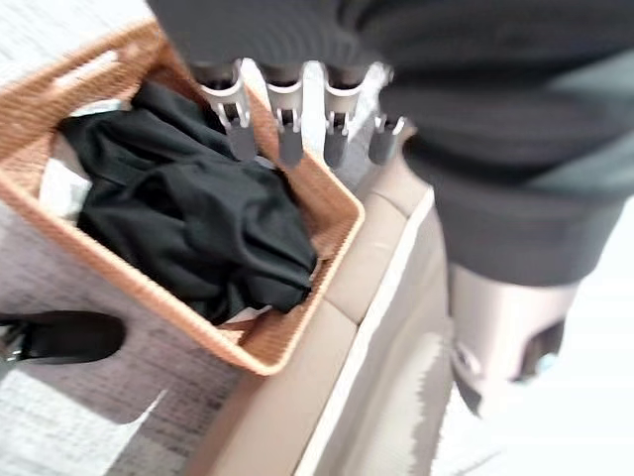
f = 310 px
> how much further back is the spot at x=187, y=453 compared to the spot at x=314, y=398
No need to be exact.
The gap is 124 millimeters.
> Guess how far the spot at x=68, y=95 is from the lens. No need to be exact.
Roughly 335 millimeters.
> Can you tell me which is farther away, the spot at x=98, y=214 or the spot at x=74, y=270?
The more distant is the spot at x=74, y=270.
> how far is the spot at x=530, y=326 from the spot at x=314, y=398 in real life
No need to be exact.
Somewhere around 345 millimeters.
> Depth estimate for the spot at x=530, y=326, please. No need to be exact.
79 millimeters, roughly.
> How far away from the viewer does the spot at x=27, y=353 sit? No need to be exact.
About 407 millimeters from the camera.
